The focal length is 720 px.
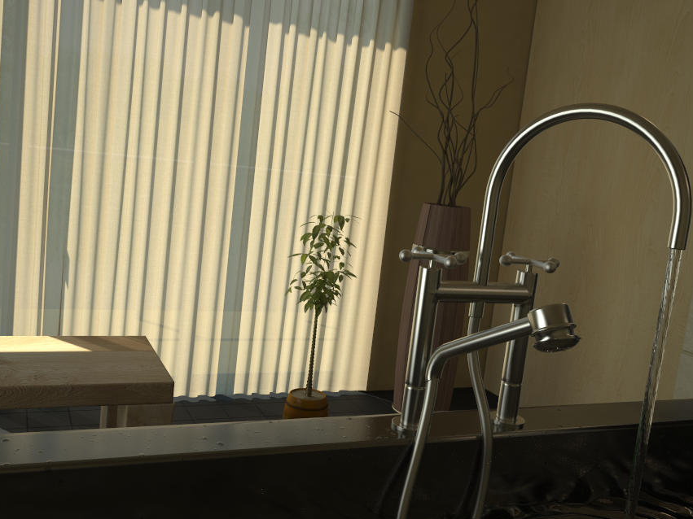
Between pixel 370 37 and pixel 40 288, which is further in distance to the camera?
pixel 370 37

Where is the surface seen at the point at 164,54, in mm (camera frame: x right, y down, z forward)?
(-716, -807, 2817)

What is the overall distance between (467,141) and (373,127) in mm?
547

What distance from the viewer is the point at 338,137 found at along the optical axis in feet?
10.4

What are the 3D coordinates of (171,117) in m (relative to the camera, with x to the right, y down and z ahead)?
(-0.70, -0.57, 2.87)

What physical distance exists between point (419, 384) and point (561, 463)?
0.89ft

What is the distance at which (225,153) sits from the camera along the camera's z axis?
3005 millimetres

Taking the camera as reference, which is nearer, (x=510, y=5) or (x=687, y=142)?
(x=687, y=142)

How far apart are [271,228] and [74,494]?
2.40 m

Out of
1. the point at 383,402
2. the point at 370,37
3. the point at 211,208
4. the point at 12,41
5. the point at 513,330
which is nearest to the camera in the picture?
the point at 513,330

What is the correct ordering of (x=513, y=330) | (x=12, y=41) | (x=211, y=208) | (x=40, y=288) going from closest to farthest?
(x=513, y=330) → (x=12, y=41) → (x=40, y=288) → (x=211, y=208)

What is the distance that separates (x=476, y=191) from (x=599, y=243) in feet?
2.29

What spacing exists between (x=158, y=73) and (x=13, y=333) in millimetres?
1165

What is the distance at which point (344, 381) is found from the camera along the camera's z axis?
3.44m

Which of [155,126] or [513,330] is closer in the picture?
[513,330]

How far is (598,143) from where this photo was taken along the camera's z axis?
10.3 ft

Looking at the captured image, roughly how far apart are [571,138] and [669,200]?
2.06ft

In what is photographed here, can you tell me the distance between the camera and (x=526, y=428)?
1058 mm

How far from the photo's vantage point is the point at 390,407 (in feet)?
11.0

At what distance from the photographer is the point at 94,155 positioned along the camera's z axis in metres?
2.78

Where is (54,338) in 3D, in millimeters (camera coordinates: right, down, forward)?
(-995, 267, 2423)

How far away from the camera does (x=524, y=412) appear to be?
113 centimetres

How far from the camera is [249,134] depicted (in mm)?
3034
